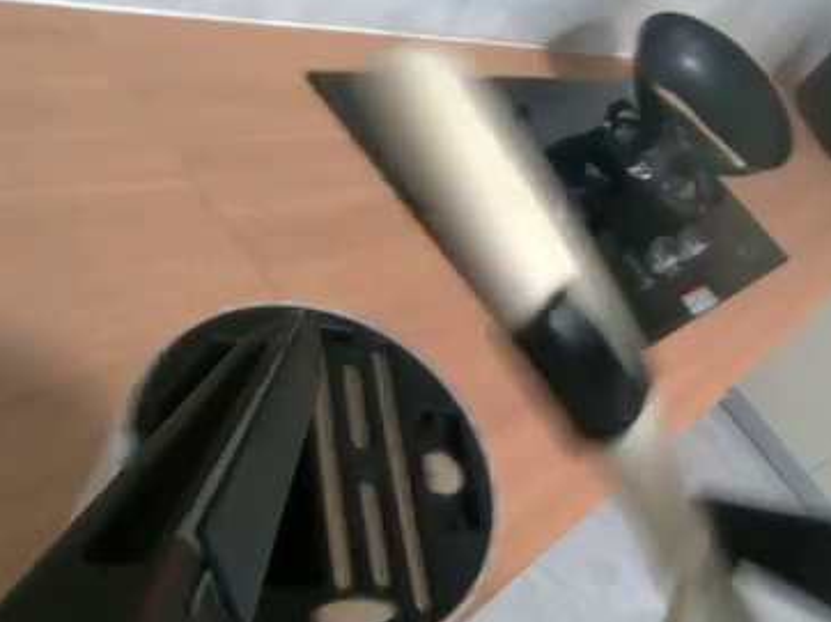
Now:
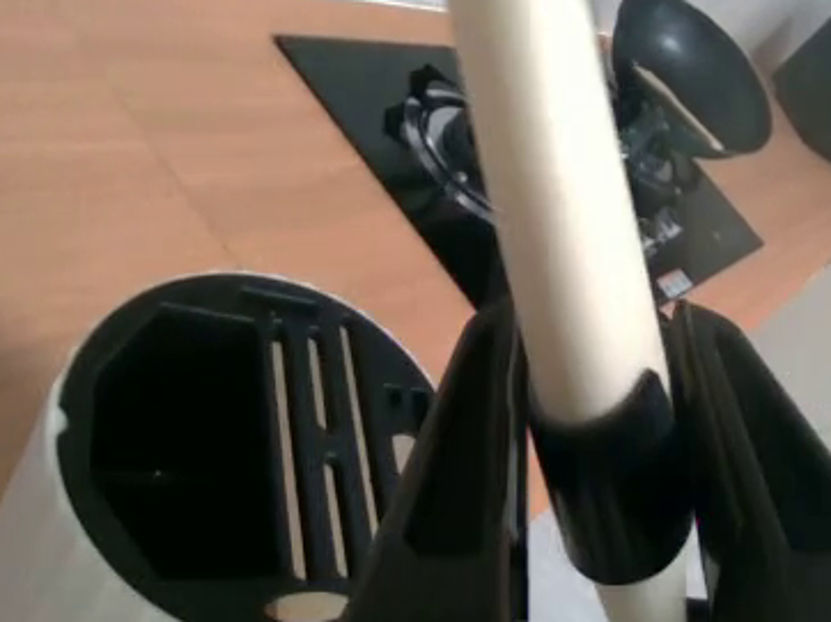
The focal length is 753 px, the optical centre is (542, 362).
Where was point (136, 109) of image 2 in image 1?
[178, 148]
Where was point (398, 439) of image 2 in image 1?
[428, 457]
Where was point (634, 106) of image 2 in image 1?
[656, 127]
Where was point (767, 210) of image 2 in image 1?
[792, 224]
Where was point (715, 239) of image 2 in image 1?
[739, 255]
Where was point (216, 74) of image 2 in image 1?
[252, 112]
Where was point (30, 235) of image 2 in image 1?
[83, 270]
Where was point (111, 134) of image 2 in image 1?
[155, 172]
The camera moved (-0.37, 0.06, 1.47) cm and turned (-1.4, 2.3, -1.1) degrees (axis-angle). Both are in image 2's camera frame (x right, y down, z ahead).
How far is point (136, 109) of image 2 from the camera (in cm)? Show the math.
In image 1: (178, 148)
Lens distortion: small
With the camera's turn undone = (178, 148) rotated by (1.4, -2.3, 1.1) degrees = (142, 116)
Shift in y = 116 - 109 = 7 px, too small to triangulate
Depth by eye ≈ 55.6 cm
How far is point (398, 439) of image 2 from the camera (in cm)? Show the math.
In image 1: (428, 457)
Lens distortion: small
With the camera's turn undone = (428, 457) rotated by (1.4, -2.3, 1.1) degrees = (396, 436)
Shift in y = 436 - 439 = -3 px, too small to triangulate
Depth by eye ≈ 27.5 cm
